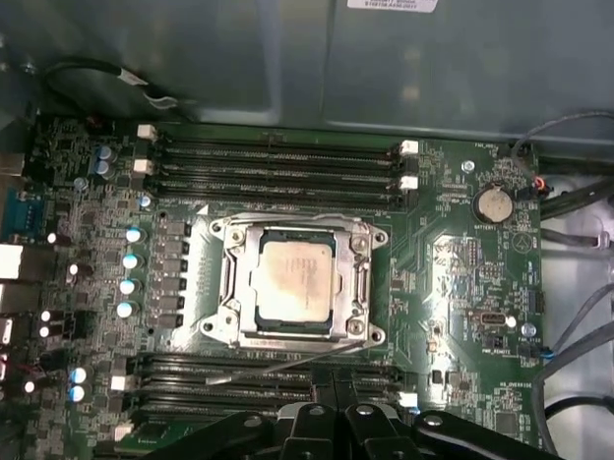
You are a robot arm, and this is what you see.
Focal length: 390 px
lens-to-point (x=358, y=431) distance: 10.3 cm
depth of point (x=58, y=172): 22.8 cm
spatial distance the metal cover at (x=233, y=280) to the socket at (x=297, y=334): 4.6 cm
point (x=405, y=347) ↔ the chip at (x=295, y=282) distance: 7.2 cm
distance point (x=149, y=391) to point (x=87, y=86): 16.2 cm
dist point (x=358, y=431) to point (x=523, y=201): 18.7 cm
point (x=87, y=86) camera range: 19.7 cm
